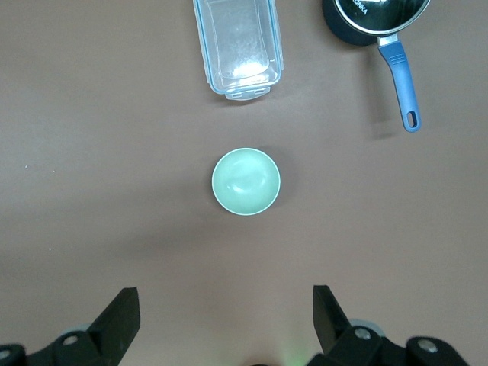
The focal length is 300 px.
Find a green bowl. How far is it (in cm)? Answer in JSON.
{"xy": [246, 181], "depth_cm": 61.0}
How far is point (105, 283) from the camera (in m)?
0.660
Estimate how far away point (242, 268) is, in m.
0.650
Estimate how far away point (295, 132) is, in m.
0.605
